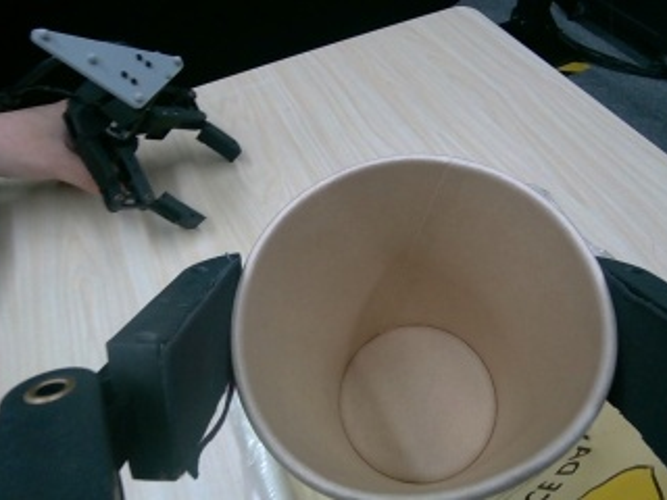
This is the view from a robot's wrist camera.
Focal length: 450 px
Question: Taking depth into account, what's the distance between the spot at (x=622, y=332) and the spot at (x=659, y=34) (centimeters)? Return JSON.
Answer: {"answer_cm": 184.2}

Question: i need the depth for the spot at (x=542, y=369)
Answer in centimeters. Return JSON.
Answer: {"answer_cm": 10.0}

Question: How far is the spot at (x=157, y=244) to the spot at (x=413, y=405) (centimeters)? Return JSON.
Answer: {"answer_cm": 31.5}

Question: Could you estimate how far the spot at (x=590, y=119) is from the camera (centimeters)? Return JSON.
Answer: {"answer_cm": 45.0}

